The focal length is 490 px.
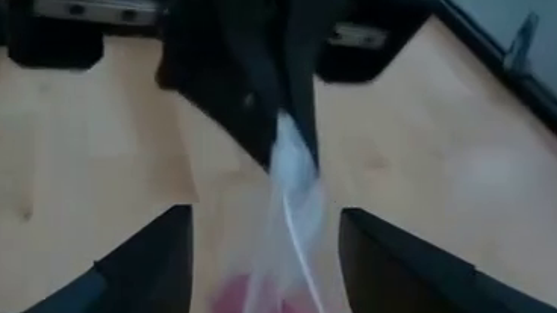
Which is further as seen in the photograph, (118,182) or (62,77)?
(62,77)

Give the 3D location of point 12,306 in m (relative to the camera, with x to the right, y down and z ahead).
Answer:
(-0.179, 0.101, 0.314)

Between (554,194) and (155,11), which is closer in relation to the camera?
(155,11)

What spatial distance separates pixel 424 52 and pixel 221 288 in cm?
37.3

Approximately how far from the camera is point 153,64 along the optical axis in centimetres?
51.1

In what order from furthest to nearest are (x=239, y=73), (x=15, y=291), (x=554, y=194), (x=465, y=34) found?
(x=465, y=34) > (x=554, y=194) > (x=15, y=291) > (x=239, y=73)

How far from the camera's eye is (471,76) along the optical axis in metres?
0.555

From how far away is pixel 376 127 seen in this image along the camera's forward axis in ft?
1.573

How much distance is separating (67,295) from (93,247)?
0.314m

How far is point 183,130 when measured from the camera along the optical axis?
1.467 feet

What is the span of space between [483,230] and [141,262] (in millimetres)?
384

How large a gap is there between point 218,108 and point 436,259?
134 millimetres

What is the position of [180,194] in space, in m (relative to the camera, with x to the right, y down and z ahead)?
(-0.081, 0.031, 0.397)

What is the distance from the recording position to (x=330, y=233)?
0.389m

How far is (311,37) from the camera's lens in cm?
20.0

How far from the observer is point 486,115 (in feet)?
1.674

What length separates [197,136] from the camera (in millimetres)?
445
